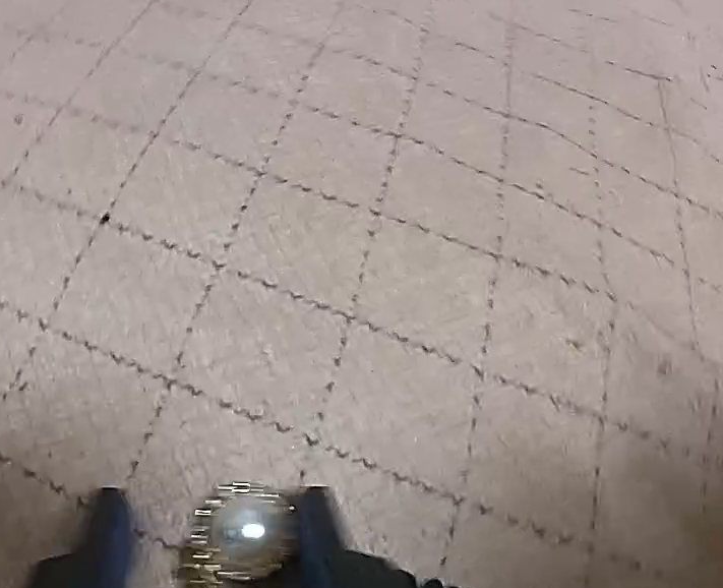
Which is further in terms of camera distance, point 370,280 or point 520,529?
point 370,280

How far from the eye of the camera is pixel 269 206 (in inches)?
6.52

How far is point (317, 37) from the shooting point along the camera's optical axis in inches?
8.54

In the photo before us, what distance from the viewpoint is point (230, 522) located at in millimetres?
115

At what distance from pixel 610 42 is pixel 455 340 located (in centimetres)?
19.2

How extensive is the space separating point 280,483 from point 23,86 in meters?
0.16

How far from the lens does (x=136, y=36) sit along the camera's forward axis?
204 mm

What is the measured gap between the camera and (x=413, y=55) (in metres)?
0.22

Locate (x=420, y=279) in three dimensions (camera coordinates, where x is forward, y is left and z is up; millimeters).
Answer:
(161, -15, 4)

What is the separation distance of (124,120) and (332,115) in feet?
0.21

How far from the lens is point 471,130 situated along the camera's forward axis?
0.20 meters

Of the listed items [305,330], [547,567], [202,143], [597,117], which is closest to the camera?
[547,567]

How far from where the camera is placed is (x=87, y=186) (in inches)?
6.28

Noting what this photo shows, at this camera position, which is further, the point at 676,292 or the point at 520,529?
the point at 676,292

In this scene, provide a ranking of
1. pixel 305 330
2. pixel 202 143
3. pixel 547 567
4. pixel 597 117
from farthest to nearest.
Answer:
1. pixel 597 117
2. pixel 202 143
3. pixel 305 330
4. pixel 547 567

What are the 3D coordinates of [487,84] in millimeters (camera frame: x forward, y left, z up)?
(216, -48, 75)

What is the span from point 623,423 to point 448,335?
5.2cm

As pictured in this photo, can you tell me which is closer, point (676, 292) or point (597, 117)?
point (676, 292)

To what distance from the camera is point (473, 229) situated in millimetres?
174

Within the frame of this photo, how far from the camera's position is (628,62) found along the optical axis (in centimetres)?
25.0

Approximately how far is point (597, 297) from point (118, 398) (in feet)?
0.42

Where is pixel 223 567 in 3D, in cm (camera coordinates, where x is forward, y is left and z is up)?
(11.0, 2.5, -5.3)

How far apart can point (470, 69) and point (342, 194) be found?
88 mm
